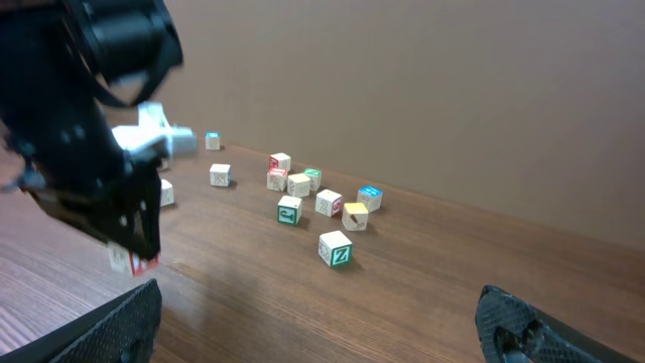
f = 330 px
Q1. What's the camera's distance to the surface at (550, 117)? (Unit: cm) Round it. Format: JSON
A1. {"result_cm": 50}

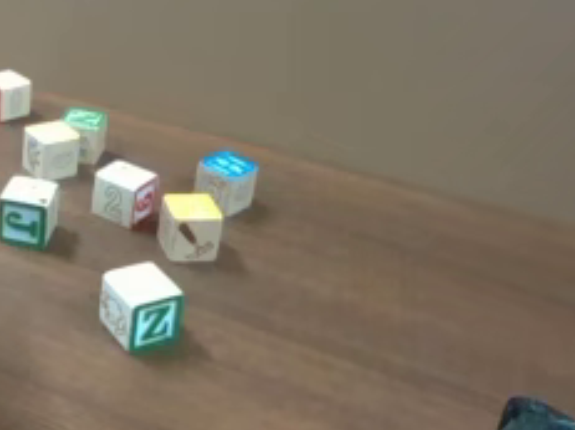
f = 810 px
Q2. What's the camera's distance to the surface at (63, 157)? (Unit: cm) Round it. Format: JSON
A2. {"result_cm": 54}

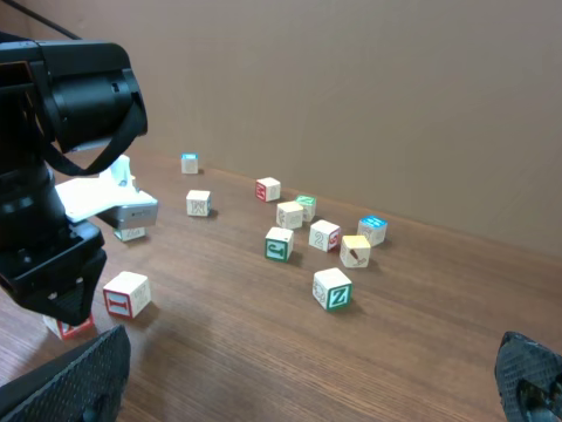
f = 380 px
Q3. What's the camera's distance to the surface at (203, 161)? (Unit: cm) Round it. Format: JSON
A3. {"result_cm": 80}

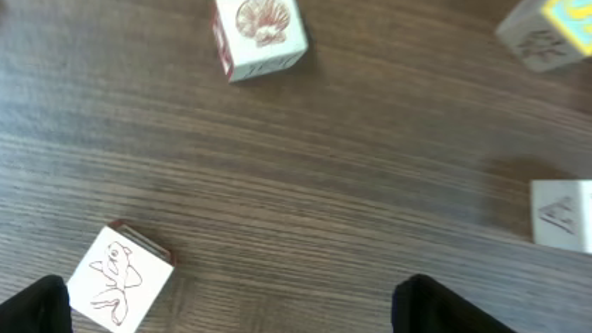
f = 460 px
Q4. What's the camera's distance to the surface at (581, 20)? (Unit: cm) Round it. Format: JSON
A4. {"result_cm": 21}

